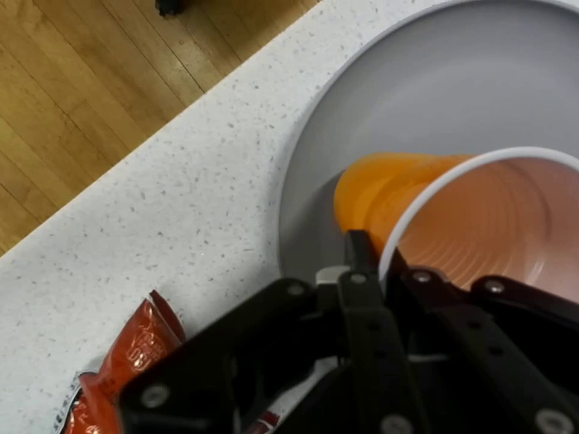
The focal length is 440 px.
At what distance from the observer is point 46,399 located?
11.28 inches

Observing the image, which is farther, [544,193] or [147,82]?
[147,82]

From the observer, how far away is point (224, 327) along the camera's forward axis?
4.10 inches

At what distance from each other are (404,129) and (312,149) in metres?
0.060

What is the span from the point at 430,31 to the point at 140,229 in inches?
8.10

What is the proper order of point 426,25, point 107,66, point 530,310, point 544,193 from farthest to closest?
point 107,66 > point 426,25 > point 544,193 > point 530,310

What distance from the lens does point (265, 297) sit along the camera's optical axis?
0.383 feet

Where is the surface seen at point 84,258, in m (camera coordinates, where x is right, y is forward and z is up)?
(-0.124, 0.266, -0.025)

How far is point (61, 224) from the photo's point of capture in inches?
10.22

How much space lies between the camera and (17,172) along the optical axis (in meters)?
1.055

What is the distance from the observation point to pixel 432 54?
0.257 m

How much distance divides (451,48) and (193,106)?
0.154 meters

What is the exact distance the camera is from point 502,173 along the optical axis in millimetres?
188

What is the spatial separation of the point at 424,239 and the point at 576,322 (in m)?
0.119

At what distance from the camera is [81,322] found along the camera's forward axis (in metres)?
0.276

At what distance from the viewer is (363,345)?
9.0 centimetres

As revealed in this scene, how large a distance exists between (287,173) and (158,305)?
0.341 ft

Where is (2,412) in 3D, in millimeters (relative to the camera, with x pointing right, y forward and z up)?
(-185, 285, -126)

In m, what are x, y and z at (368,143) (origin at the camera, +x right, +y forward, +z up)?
(0.048, 0.267, 0.045)

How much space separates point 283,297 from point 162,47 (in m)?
1.043

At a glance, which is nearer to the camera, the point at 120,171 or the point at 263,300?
the point at 263,300

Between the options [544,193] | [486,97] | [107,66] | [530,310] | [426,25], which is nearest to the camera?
[530,310]

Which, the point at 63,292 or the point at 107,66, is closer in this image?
the point at 63,292
